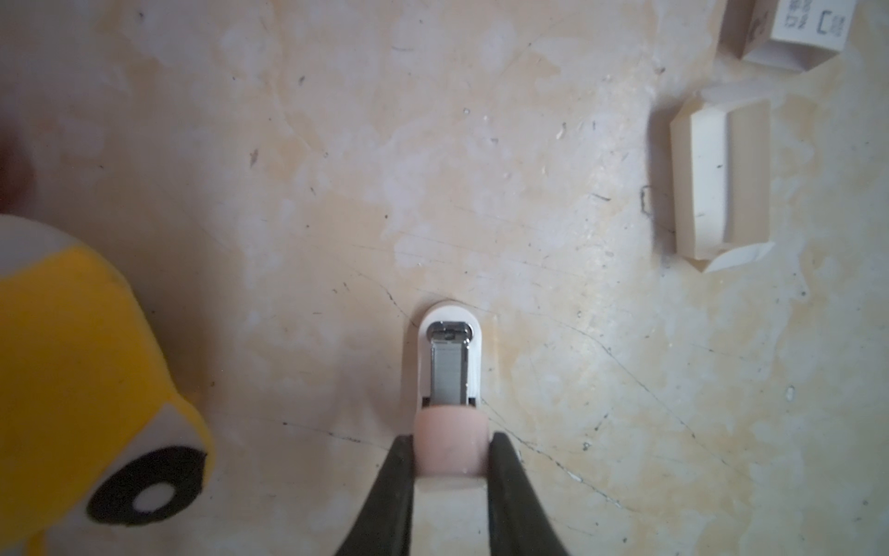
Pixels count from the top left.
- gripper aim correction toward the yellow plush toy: Left by 10.0 cm; up by 0.5 cm.
